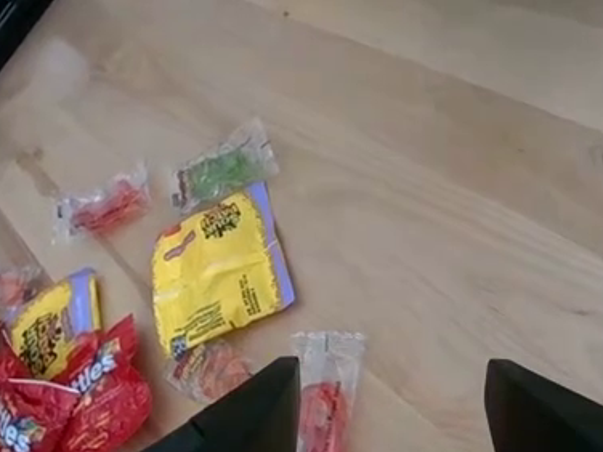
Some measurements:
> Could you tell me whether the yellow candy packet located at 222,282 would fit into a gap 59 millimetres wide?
no
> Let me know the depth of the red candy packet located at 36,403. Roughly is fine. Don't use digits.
two hundred eighty-two millimetres
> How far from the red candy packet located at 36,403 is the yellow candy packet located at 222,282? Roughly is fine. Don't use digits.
one hundred twenty-six millimetres
